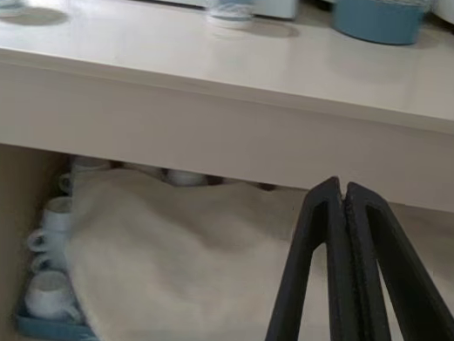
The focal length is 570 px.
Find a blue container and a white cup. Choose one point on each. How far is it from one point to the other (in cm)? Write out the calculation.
Blue container: pixel (376, 10), depth ~ 71.3 cm
White cup: pixel (51, 298), depth ~ 85.3 cm
Offset in the image plane ~ 60.3 cm
Depth offset = 85.3 - 71.3 = 14.0 cm
Total distance = sqrt(offset in the image plane**2 + depth offset**2) = sqrt(60.3**2 + 14.0**2) = 61.9 cm
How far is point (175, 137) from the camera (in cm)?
57.5
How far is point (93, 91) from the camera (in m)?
0.551
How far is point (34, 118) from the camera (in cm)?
57.5
